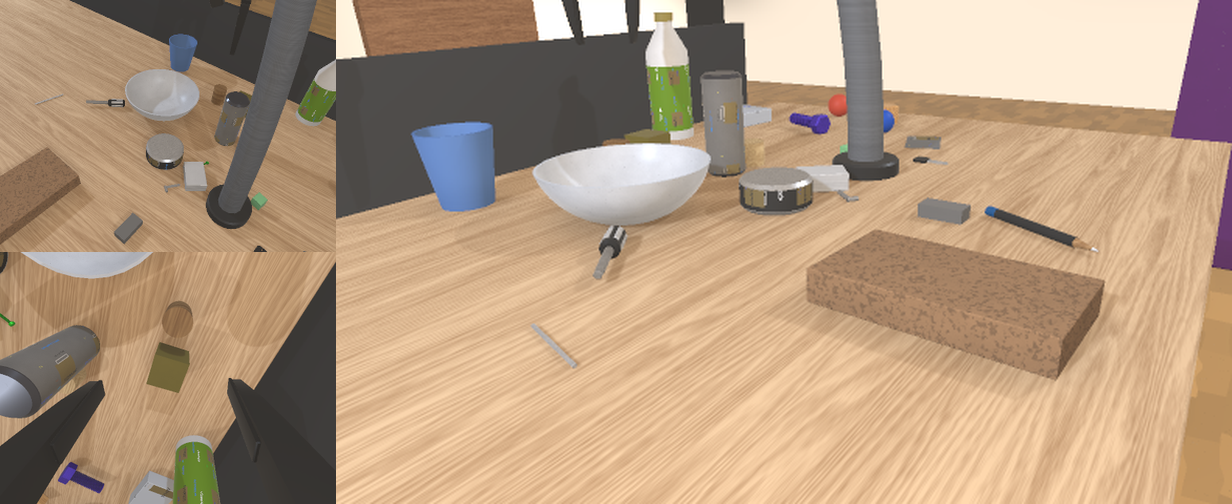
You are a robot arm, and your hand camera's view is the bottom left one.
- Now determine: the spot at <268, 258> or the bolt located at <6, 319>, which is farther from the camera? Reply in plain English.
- The farther one is the bolt located at <6, 319>.
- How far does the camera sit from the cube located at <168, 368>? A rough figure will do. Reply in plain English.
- 0.24 m or so.
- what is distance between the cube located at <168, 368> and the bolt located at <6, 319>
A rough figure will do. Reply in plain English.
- Around 0.23 m, point to point.
